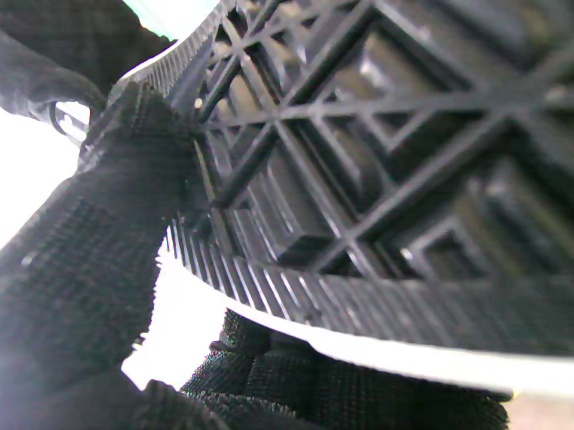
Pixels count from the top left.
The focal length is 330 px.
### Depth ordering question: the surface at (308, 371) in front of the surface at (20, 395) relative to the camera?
No.

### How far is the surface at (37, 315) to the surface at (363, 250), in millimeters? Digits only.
59

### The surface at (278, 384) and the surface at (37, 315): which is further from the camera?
surface at (278, 384)

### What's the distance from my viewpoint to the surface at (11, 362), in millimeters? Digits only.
51

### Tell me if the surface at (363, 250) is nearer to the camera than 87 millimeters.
Yes.

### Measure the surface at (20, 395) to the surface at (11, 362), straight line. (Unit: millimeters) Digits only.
6

